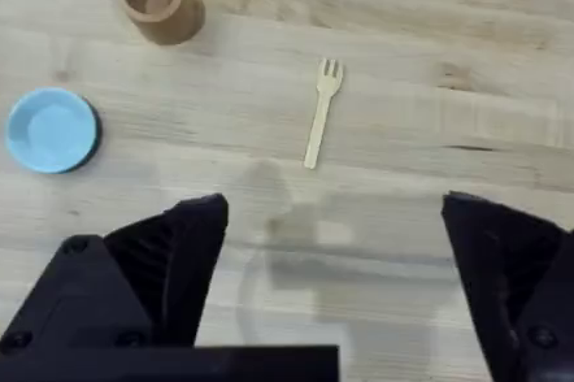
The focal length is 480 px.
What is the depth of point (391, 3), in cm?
48.8
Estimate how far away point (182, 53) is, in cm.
46.4
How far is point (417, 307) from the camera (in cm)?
46.3
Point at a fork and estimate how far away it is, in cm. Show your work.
Position in the image: (322, 112)
Edge pixels: (311, 168), (333, 59)
Apparent size = sqrt((333 - 311)**2 + (168 - 59)**2) = 111 px
Physical size ~ 11.2 cm
Depth = focal length * physical size / apparent size = 480 * 11.2 / 111 = 48.4 cm
